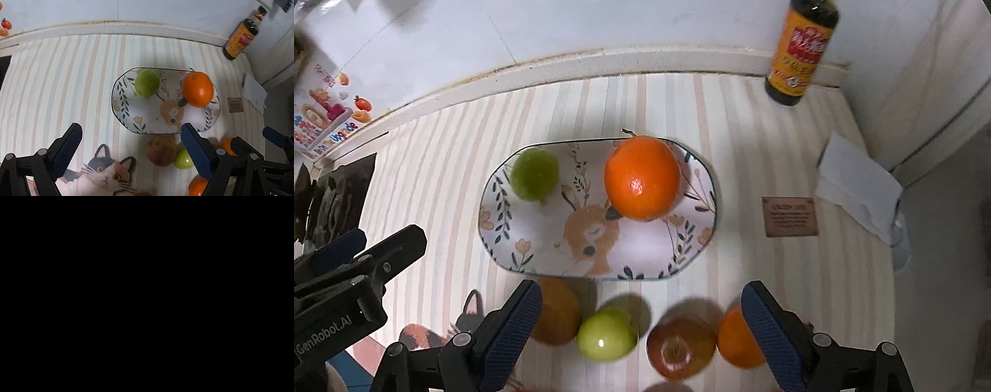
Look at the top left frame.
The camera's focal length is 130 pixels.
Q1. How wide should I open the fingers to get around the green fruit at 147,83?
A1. 5.5 centimetres.

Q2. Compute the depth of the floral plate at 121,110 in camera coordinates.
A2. 28.6 centimetres.

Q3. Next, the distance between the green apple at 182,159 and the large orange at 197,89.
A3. 14.8 centimetres.

